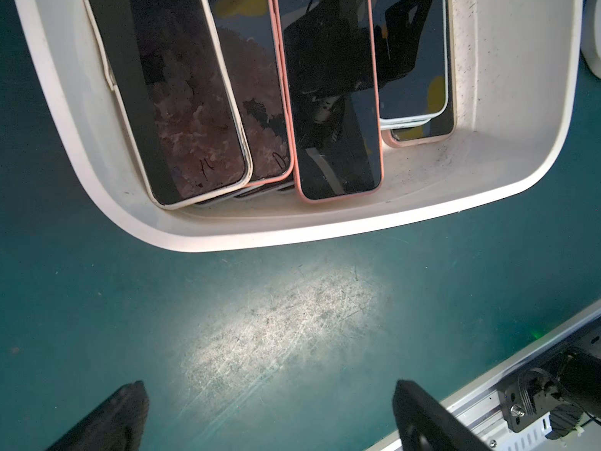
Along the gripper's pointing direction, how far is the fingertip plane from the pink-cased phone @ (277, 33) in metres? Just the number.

0.150

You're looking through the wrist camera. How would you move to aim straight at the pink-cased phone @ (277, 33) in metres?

right by 0.004, up by 0.125

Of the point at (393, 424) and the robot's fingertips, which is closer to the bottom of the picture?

the point at (393, 424)

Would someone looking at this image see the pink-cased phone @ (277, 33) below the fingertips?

no

